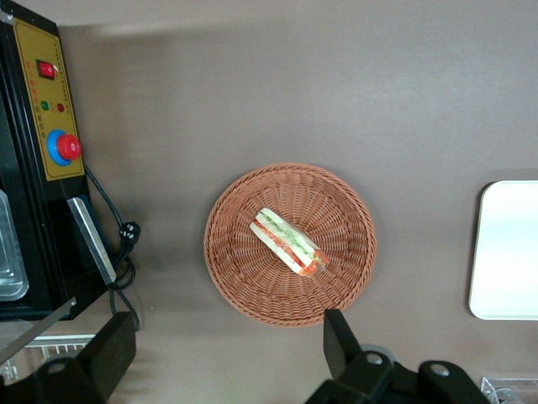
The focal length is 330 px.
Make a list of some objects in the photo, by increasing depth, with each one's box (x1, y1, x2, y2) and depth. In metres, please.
- sandwich: [250, 208, 329, 277]; 0.490 m
- clear plastic container: [0, 190, 29, 301]; 0.533 m
- white tray: [469, 181, 538, 321]; 0.601 m
- brown wicker basket: [204, 163, 377, 327]; 0.611 m
- white wire rack: [0, 334, 95, 385]; 0.664 m

